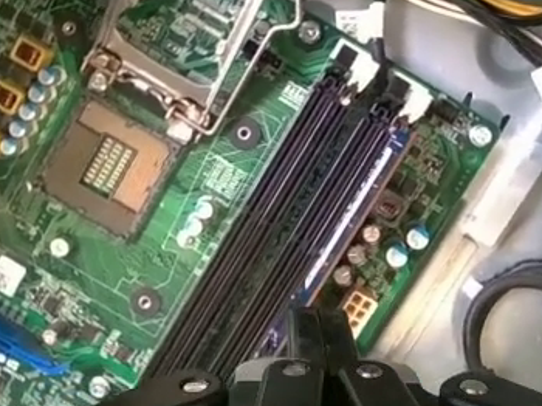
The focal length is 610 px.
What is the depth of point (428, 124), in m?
0.221
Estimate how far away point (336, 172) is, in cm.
21.8
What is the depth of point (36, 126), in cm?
22.5
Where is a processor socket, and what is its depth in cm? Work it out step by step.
Pixel: (112, 155)
Endpoints: (61, 142), (154, 195)
Apparent size = √((154 - 61)² + (195 - 142)²) = 107 px
Physical size ≈ 3.9 cm
Distance = focal length · physical size / apparent size = 610 · 3.9 / 107 = 22.2 cm
